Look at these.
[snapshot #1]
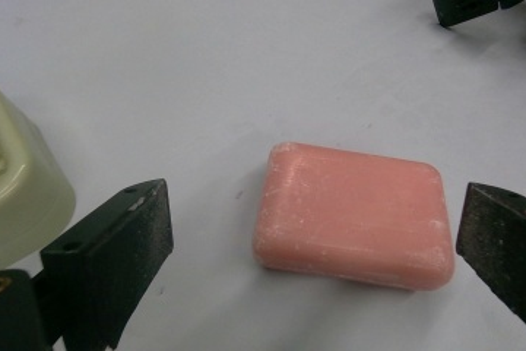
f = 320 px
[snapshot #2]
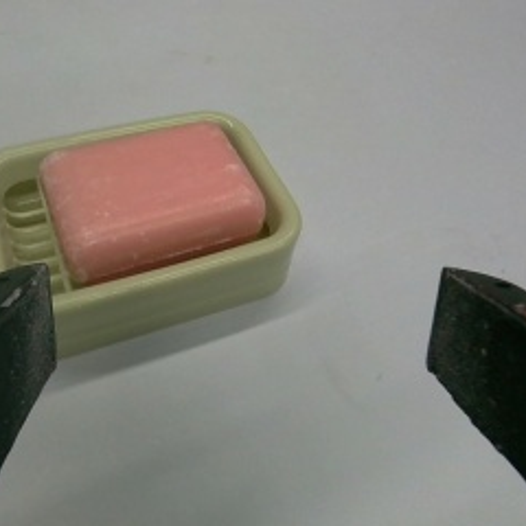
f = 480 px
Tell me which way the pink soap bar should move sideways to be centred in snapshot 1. left
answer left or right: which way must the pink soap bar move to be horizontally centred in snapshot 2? right
